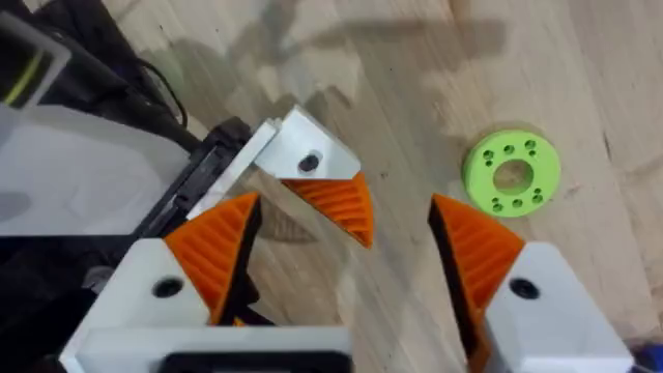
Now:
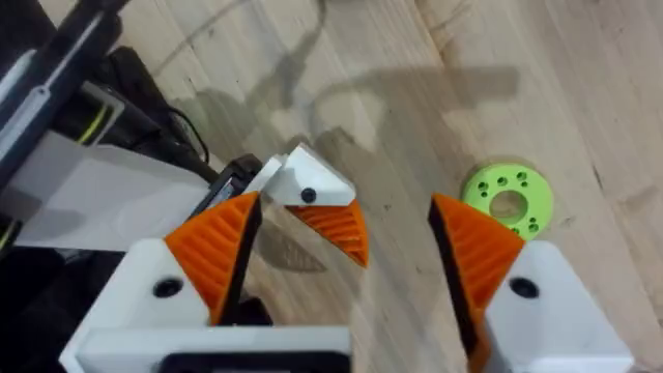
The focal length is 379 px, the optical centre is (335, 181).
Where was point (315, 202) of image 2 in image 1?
[314, 175]
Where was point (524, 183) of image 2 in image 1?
[532, 152]
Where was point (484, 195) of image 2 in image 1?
[488, 164]
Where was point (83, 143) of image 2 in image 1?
[12, 103]
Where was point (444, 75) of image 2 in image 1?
[453, 29]
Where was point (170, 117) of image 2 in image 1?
[139, 71]
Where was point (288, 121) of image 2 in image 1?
[276, 79]
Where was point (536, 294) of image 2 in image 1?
on the gripper
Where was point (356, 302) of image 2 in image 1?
[347, 272]
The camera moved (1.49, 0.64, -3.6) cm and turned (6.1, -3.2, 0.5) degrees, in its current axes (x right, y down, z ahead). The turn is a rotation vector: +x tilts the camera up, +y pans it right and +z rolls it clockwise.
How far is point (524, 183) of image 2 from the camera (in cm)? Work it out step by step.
Match in image 1: (532, 152)
Lens distortion: small
Without the rotation = (532, 152) rotated by (-6.1, 3.2, -0.5) degrees = (559, 190)
Shift in x = 559 - 524 = 35 px
Pixels from centre = 559 - 335 = 224 px
Depth = (focal length * move right - pixels from centre * move ahead) / shift = (379 * 1.49 - 224 * (-3.6)) / 35 = (564.71 - (-806.4)) / 35 = 1371.11 / 35 = 39.2 cm
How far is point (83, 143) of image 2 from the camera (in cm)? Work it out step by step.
Match in image 1: (12, 103)
Lens distortion: small
Without the rotation = (12, 103) rotated by (-6.1, 3.2, -0.5) degrees = (51, 149)
Shift in x = 51 - 83 = -32 px
Pixels from centre = 51 - 335 = -284 px
Depth = (focal length * move right - pixels from centre * move ahead) / shift = (379 * 1.49 - (-284) * (-3.6)) / (-32) = (564.71 - 1022.4) / (-32) = -457.69 / (-32) = 14.3 cm
